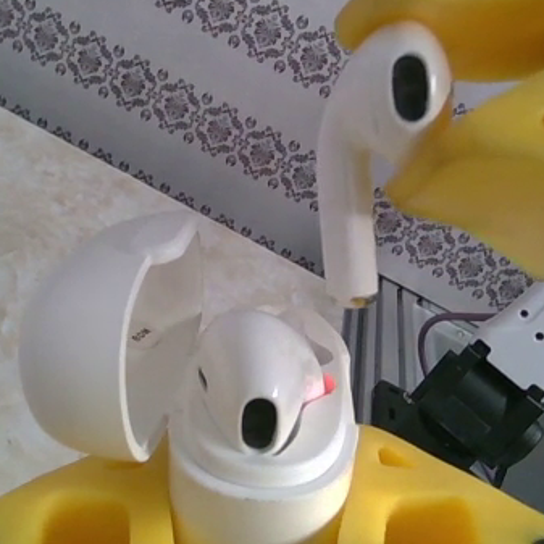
Question: If the arm adds an item to the left end of the row formed by the held earbud at pixel (x=367, y=150) and the lid, which one does it go next to, the lid or the held earbud at pixel (x=367, y=150)?
(A) the lid
(B) the held earbud
Answer: (A) the lid

Question: Moving the center of a region of interest from the lid over to the seated earbud at pixel (x=262, y=401), is the horizontal move to the right or left?
(A) left
(B) right
Answer: (B) right

Question: In OpenGL-style texture coordinates with v = 0 at the bottom of the image, which has the smaller v, the seated earbud at pixel (x=262, y=401) or the held earbud at pixel (x=367, y=150)?
(A) the seated earbud
(B) the held earbud
Answer: (A) the seated earbud

